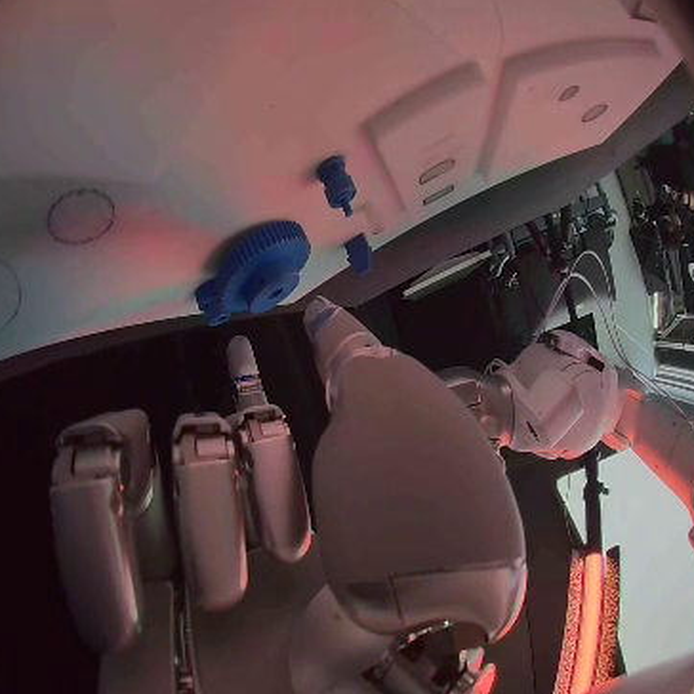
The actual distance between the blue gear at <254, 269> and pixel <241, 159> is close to 2.4 in.
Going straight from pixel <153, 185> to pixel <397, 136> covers 3.7 in.
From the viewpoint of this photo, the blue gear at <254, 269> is 5.3 in away.
